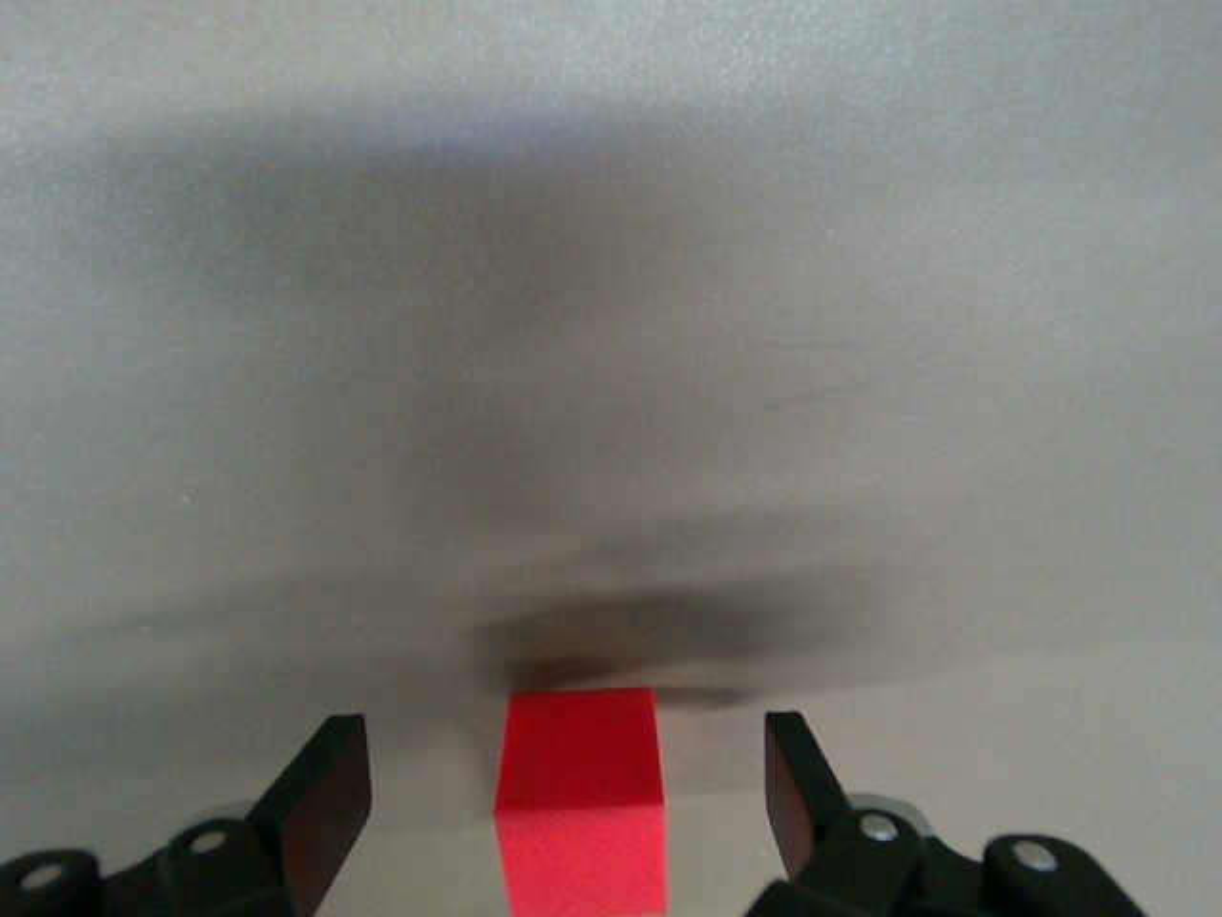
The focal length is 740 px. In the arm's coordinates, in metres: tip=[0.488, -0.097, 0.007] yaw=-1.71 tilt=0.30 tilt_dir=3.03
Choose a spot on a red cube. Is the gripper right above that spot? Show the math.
Red cube: pixel (579, 791)
Spot straight below the gripper: (566, 730)
Error right in the picture ~ 0.003 m
Error up in the picture ~ -0.005 m
Picture right, in the arm's axes = (cos(yaw), sin(yaw)) = (cos(-1.71), sin(-1.71)) = (-0.139, -0.990)
Picture up, in the arm's axes = (-sin(yaw), cos(yaw)) = (0.990, -0.139)
Move = error right * picture right + error up * picture up = 0.003 * (-0.139, -0.990) + (-0.005) * (0.990, -0.139) = (-0.005, -0.002) m
New position = tip + move = (0.488, -0.097) + (-0.005, -0.002) = (0.483, -0.099) m
Length of the move = sqrt((-0.005)**2 + (-0.002)**2) = 0.005 m
Lined up (within 0.02 m)? 0.005 < 0.02, so yes
